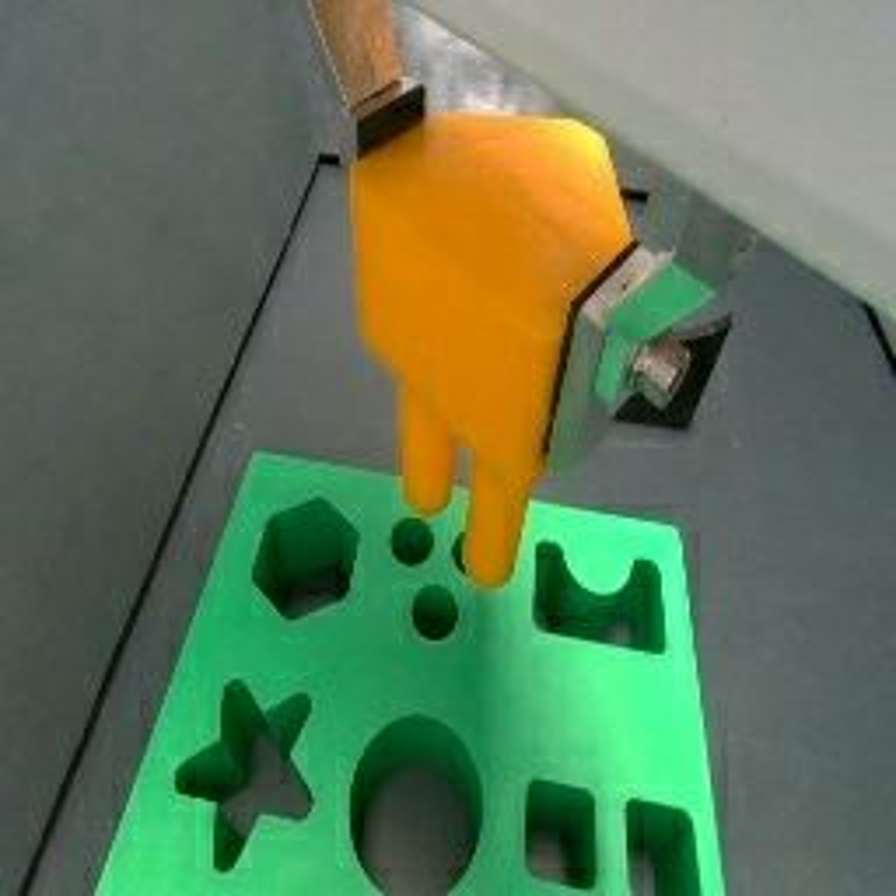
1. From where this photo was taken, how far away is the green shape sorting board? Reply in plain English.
Approximately 252 mm.
